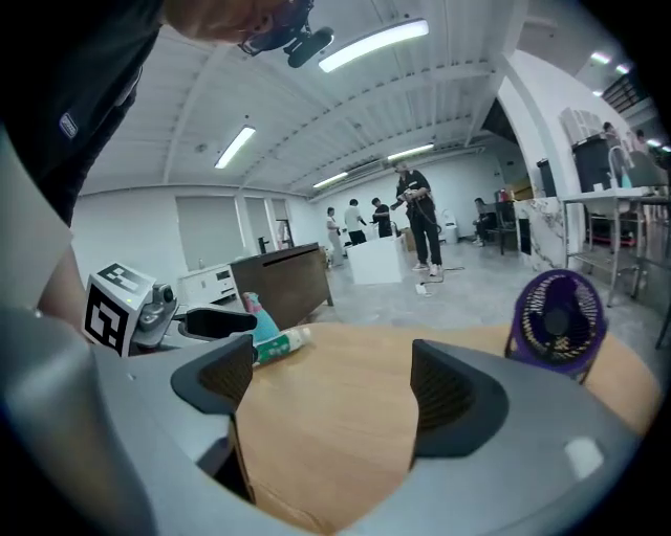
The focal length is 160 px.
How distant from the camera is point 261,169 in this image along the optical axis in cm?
309.5

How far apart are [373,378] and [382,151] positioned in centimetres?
444.9

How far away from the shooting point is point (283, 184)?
472.5cm

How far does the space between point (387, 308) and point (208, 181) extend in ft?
14.16

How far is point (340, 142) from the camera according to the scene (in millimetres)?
3087

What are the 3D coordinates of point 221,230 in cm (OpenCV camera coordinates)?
(-270.9, -80.6, 339.3)

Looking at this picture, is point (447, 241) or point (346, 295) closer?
point (346, 295)

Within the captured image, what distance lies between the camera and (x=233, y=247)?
3627 millimetres

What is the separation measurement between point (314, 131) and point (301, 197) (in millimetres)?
3273

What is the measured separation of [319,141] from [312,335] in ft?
12.22

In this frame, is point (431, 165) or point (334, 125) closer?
point (334, 125)

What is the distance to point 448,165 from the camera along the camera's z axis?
11.671 ft

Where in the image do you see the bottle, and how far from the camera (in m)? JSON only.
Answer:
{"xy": [282, 342], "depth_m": 0.396}

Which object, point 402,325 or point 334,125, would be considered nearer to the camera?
point 402,325

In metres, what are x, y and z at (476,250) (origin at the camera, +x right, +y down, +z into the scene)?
(2.871, -0.259, 2.526)

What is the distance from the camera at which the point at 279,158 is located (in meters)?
2.89

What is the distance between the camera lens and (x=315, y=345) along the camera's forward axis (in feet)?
1.40

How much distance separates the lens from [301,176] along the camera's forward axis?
175.73 inches
